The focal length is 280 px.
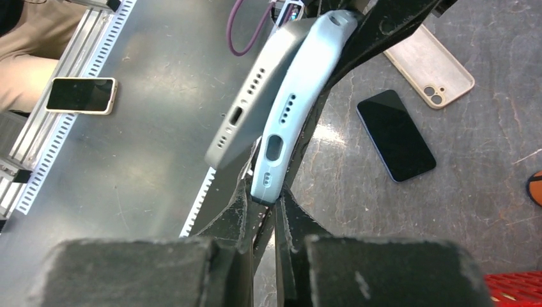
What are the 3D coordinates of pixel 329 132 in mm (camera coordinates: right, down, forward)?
(101, -38, 469)

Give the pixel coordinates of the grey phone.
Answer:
(247, 115)

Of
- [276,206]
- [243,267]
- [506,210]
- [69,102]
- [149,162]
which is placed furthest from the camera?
[69,102]

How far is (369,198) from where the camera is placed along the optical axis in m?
0.434

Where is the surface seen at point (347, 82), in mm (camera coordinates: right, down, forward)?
(135, -126, 479)

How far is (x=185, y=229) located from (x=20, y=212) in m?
0.384

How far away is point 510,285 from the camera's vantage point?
11.43 inches

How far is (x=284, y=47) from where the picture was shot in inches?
4.13

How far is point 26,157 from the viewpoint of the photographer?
597 millimetres

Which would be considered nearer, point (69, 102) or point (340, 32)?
point (340, 32)

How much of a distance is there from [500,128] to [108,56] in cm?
75.2

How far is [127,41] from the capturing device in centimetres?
60.1

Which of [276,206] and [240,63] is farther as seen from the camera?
[240,63]

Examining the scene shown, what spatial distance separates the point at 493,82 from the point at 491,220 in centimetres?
21.5

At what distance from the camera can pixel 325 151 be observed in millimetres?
465

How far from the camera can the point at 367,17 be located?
0.143 meters

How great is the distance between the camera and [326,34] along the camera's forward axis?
10.7cm

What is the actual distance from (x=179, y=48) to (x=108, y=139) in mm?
236
